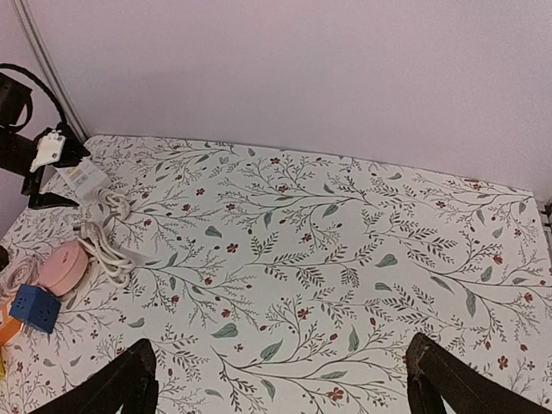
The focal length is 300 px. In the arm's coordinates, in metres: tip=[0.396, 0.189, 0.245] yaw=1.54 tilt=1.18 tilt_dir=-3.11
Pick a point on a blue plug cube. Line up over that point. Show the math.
Blue plug cube: pixel (35, 306)
Spot straight below the gripper: (311, 403)
Error right in the picture ≈ -0.397 m
Error up in the picture ≈ 0.086 m
Picture right, in the arm's axes = (cos(yaw), sin(yaw)) = (cos(1.54), sin(1.54)) = (0.031, 1.000)
Picture up, in the arm's axes = (-sin(yaw), cos(yaw)) = (-1.000, 0.031)
Move = error right × picture right + error up × picture up = -0.397 × (0.031, 1.000) + 0.086 × (-1.000, 0.031) = (-0.098, -0.394) m
Target = tip + move = (0.396, 0.189) + (-0.098, -0.394) = (0.298, -0.205) m
Length of the move = √((-0.098)² + (-0.394)²) = 0.406 m
Lined up already (within 0.02 m)? 0.406 ≥ 0.02, so no
